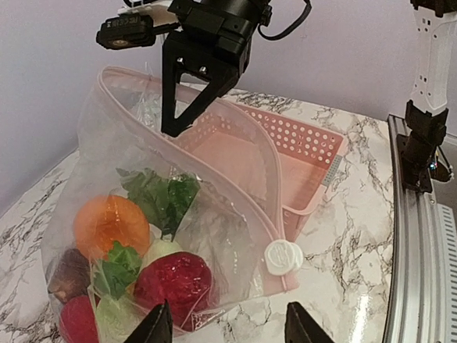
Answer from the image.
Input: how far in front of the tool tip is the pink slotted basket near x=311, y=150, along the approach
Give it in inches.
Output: roughly 15.5 inches
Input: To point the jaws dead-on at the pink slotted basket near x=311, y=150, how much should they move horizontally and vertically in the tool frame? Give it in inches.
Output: 6.3 inches to the right and 2.5 inches down
